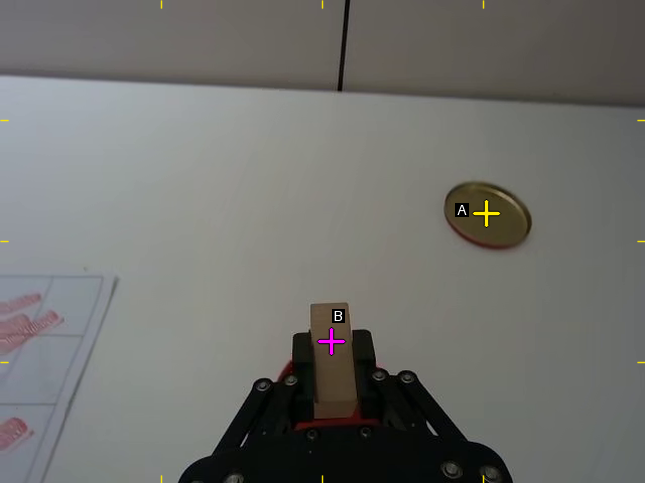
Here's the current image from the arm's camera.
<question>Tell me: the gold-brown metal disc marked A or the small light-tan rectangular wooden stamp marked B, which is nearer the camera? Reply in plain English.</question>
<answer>The small light-tan rectangular wooden stamp, by the look of it.</answer>
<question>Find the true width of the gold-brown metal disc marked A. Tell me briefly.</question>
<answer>Probably around 0.063m.</answer>
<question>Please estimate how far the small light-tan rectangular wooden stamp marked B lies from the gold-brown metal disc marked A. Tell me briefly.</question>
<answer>Around 0.182m.</answer>
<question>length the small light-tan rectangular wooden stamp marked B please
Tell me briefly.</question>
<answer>Maybe 0.046m.</answer>
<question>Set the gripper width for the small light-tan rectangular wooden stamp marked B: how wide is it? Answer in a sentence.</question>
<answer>I'd estimate 0.015m.</answer>
